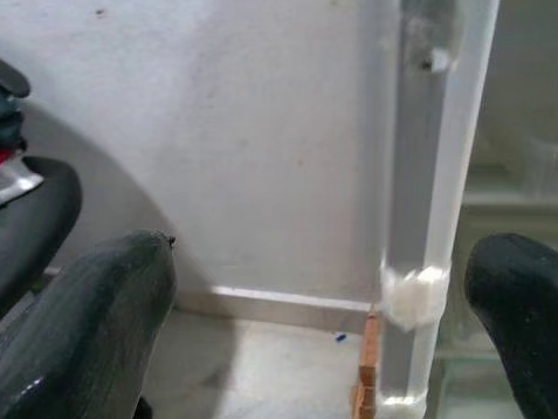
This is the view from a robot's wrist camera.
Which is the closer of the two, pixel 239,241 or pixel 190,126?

pixel 190,126

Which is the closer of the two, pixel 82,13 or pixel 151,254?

pixel 151,254

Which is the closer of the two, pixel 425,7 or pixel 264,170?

pixel 425,7

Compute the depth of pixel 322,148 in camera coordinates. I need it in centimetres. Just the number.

74.2

